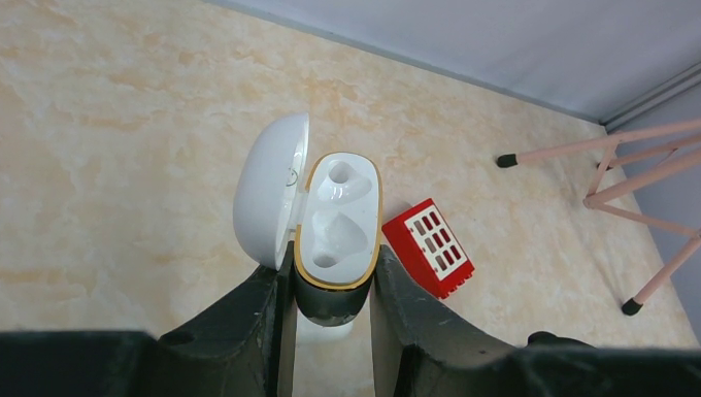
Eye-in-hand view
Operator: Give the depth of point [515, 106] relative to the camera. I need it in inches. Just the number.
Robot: 30.9
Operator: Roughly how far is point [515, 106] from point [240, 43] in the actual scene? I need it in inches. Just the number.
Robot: 19.6
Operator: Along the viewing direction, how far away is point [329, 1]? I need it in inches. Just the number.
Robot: 22.9
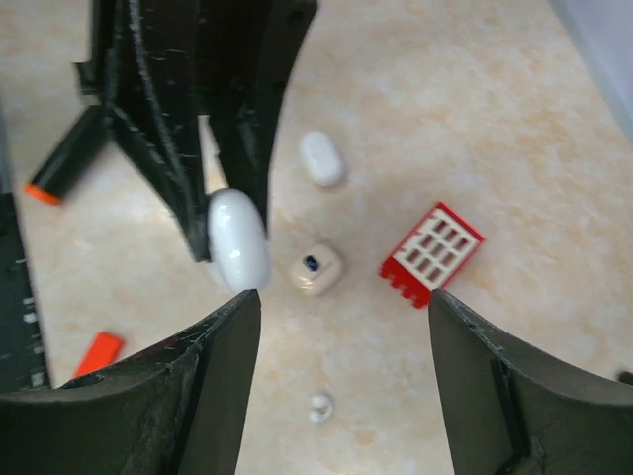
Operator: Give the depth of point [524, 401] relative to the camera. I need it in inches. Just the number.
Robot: 2.6
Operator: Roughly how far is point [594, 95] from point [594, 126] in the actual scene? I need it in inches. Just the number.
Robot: 1.7
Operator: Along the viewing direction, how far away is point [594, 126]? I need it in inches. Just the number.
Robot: 19.7
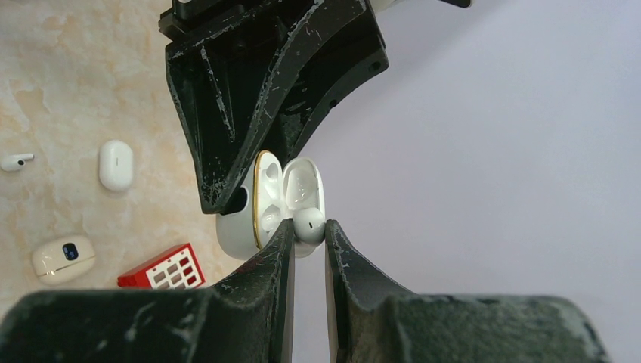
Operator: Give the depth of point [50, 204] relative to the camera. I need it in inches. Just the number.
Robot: 13.9
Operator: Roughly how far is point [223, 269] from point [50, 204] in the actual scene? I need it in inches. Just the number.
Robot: 10.9
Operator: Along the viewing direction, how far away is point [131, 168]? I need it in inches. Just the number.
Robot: 16.9
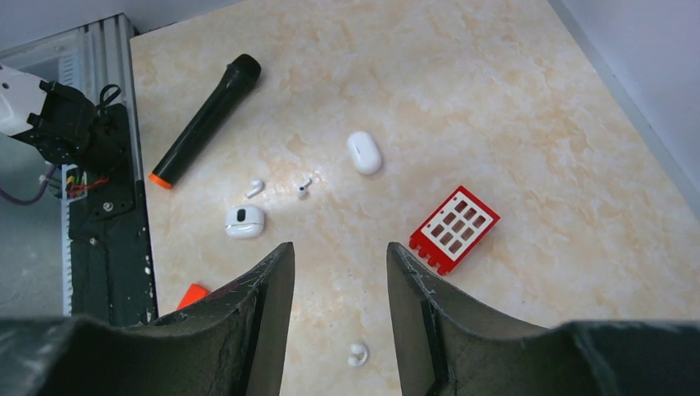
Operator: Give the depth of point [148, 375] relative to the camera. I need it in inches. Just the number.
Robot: 1.8
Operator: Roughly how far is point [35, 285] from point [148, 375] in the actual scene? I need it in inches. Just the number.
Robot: 25.2
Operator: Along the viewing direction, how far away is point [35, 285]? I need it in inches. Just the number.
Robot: 20.0
